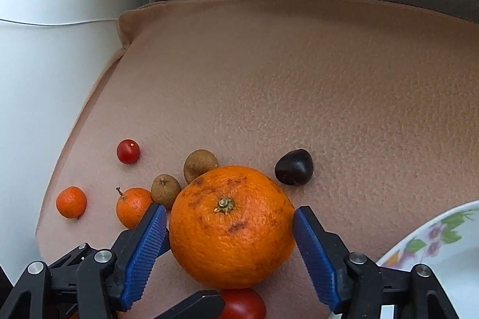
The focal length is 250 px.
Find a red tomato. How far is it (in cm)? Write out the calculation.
Pixel: (129, 152)
Edge pixels: (128, 139), (128, 164)
Apparent span = 164 - 139 = 25 px
True span ≈ 2.4 cm
Distance from the camera = focal length * true span / apparent span = 250 * 2.4 / 25 = 24.0 cm
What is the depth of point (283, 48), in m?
0.200
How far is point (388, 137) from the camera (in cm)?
13.3
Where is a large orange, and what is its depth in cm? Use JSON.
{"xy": [230, 219], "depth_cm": 11.3}
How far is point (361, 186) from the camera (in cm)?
13.3
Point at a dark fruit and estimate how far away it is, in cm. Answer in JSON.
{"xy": [294, 169], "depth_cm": 14.2}
